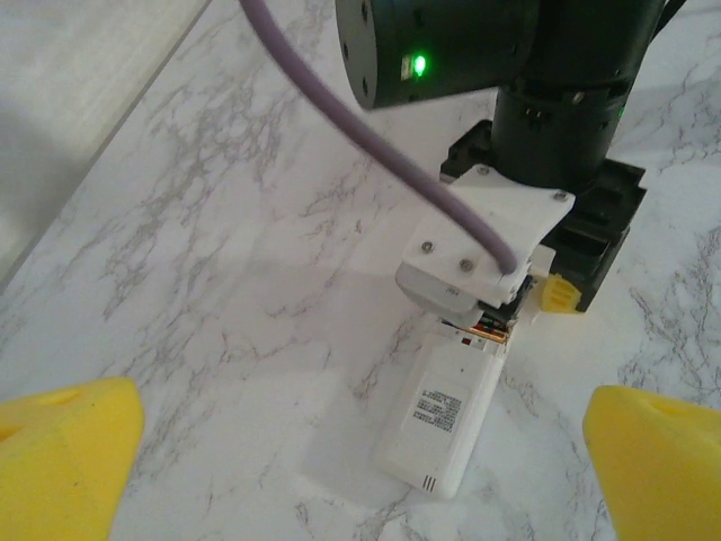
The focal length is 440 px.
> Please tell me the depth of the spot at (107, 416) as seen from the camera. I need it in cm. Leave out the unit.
8.4
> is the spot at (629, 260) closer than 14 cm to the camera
no
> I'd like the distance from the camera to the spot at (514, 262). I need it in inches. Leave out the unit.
6.6
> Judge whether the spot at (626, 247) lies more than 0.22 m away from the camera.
yes
